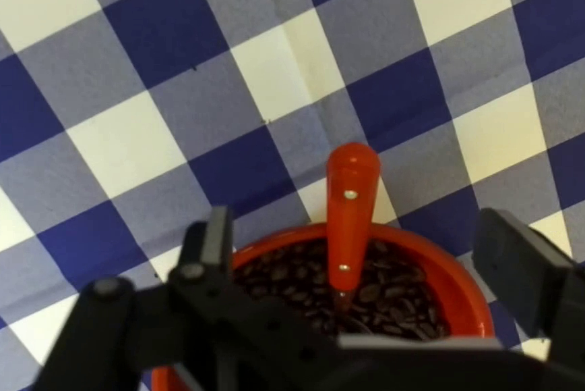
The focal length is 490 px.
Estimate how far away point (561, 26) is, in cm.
25.0
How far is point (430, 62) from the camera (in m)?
0.249
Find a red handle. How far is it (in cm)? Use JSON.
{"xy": [345, 253], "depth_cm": 22.1}
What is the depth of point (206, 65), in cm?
23.8
